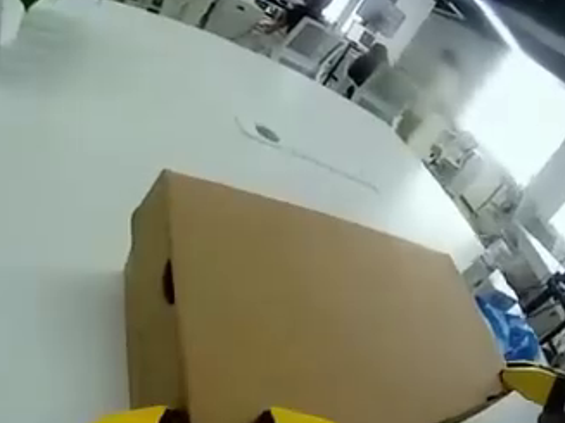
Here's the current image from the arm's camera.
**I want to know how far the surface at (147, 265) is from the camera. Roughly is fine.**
17 cm

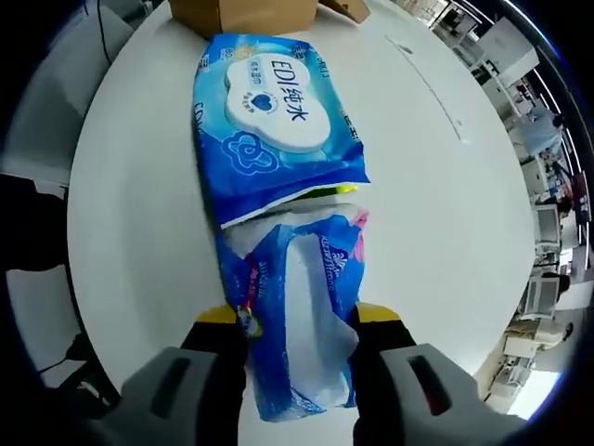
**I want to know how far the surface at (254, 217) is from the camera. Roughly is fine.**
10 cm

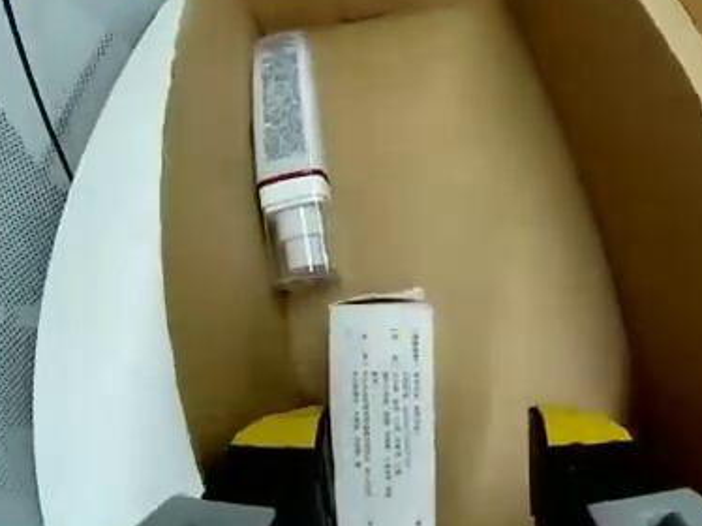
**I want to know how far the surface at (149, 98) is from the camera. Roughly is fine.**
21 cm

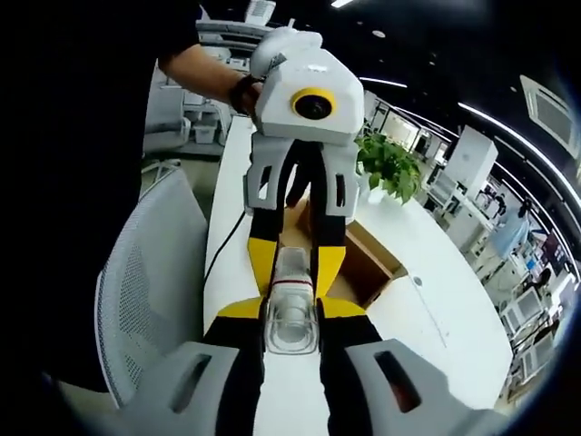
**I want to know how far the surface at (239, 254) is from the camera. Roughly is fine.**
41 cm

